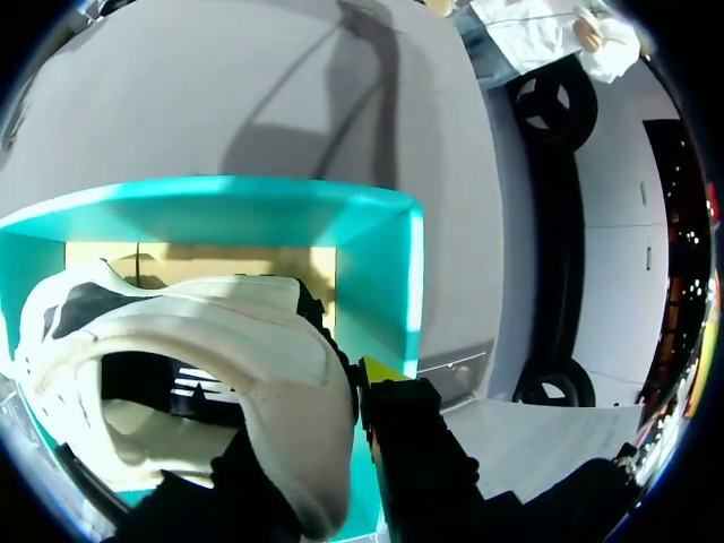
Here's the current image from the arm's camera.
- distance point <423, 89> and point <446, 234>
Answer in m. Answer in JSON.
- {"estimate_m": 0.233}
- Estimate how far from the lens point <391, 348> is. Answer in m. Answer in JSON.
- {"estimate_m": 0.131}
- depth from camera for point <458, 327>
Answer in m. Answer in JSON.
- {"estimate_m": 0.310}
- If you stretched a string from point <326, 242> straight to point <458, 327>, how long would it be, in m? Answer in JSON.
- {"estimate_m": 0.225}
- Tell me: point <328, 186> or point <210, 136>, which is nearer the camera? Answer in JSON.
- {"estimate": "point <328, 186>"}
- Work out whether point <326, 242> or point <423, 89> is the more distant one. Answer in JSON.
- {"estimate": "point <423, 89>"}
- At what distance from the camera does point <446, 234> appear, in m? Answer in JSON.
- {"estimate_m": 0.295}
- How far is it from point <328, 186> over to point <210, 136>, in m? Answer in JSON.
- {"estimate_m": 0.203}
